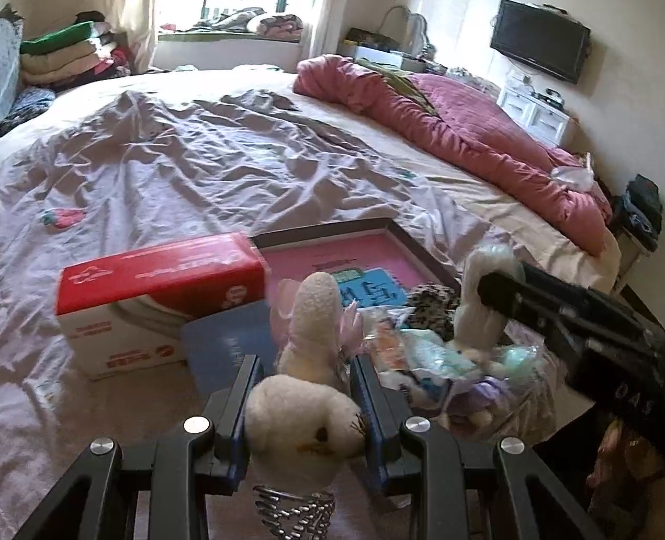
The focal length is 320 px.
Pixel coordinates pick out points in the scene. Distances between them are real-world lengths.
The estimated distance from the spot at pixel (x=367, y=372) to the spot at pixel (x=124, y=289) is 193 mm.
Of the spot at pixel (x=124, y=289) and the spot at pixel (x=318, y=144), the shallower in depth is the spot at pixel (x=124, y=289).
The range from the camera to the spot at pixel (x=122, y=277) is 211 mm.
